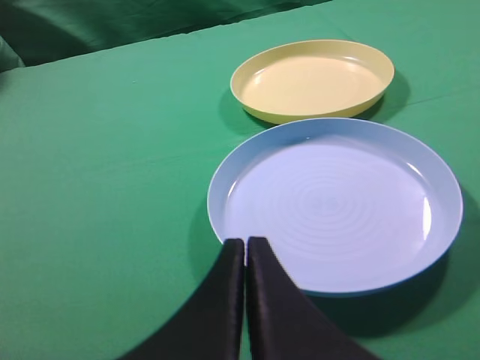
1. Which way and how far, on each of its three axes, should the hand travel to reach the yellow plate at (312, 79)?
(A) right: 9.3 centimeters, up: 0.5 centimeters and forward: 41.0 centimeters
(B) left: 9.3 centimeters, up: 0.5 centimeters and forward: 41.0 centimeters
A
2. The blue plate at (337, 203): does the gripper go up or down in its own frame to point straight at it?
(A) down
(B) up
A
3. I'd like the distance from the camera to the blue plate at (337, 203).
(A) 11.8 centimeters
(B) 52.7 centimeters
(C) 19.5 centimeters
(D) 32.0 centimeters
D
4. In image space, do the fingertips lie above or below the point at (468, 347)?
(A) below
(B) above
B
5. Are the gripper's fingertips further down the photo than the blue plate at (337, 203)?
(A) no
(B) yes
B
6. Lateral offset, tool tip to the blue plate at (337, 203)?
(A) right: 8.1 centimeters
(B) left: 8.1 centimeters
A
